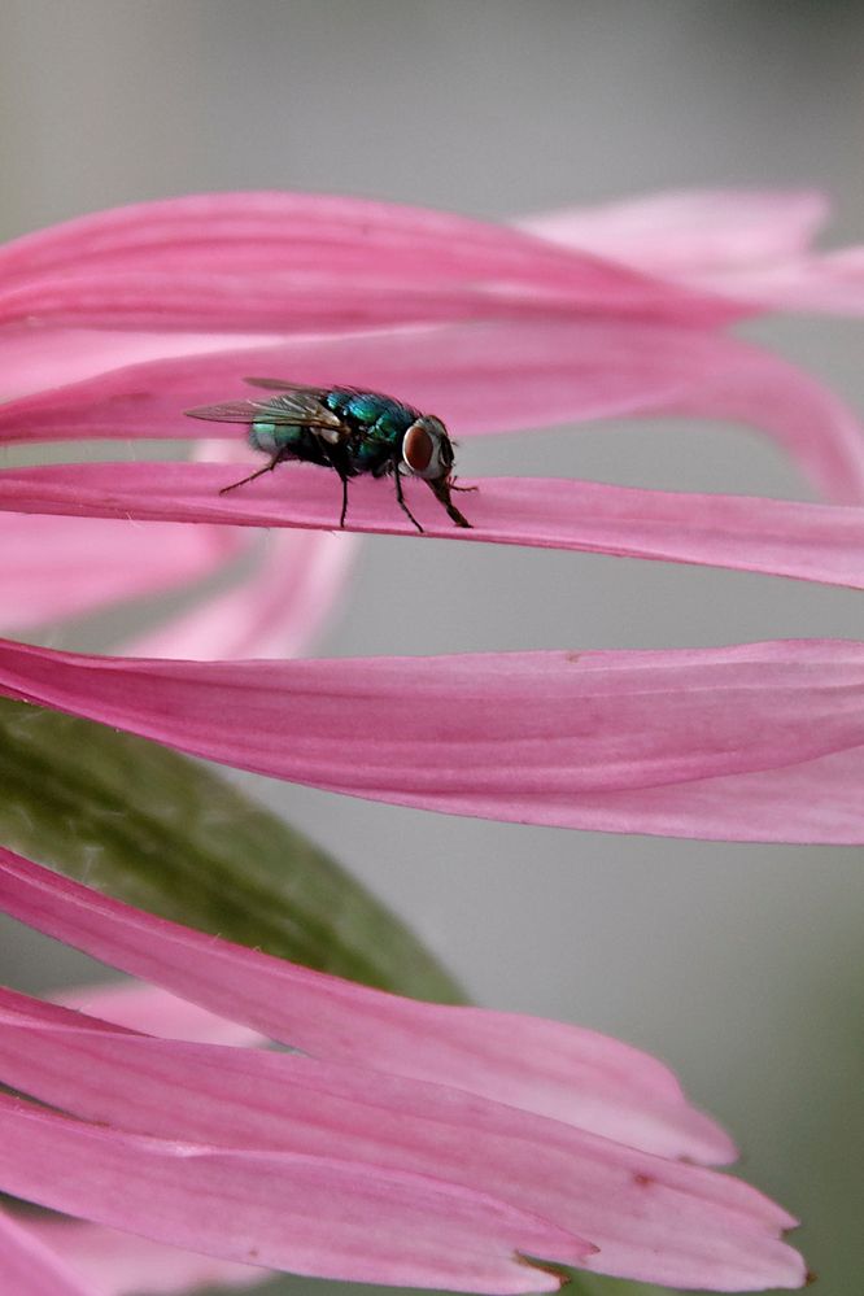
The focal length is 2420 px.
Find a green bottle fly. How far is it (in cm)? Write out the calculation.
Pixel: (347, 437)
Endpoints: (186, 411), (450, 466)
Span in pixels = √((450 − 186)² + (466 − 411)²) = 270 px
Actual span ≈ 1.0 cm
Distance from the camera = focal length × actual span ÷ span in pixels = 2420 × 1.0 ÷ 270 = 9.0 cm
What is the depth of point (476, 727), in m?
0.075
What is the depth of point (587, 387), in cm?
9.2
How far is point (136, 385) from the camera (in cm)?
8.5
